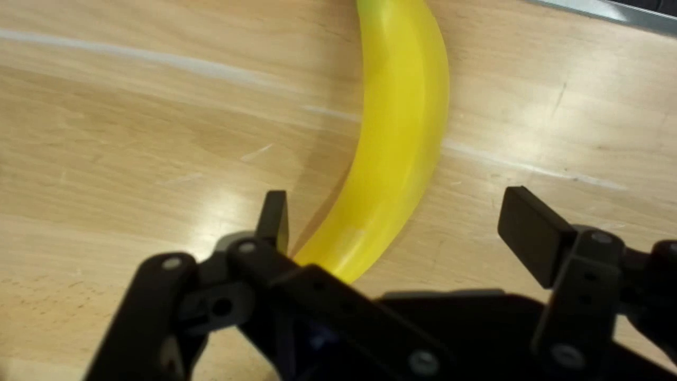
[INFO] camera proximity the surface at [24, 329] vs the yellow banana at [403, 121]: the yellow banana at [403, 121]
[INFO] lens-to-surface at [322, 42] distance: 0.17 m
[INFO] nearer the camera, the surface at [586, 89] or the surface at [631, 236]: the surface at [586, 89]
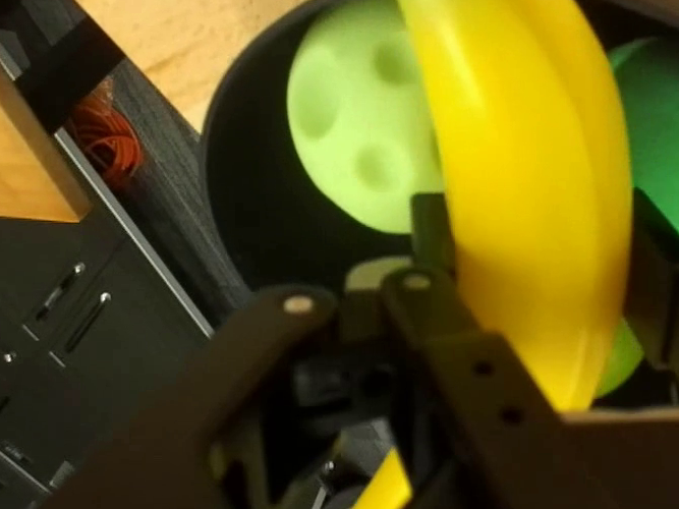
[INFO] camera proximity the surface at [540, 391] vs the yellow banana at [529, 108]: the surface at [540, 391]
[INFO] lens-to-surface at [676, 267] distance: 0.12 m
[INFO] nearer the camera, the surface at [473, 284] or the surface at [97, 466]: the surface at [97, 466]
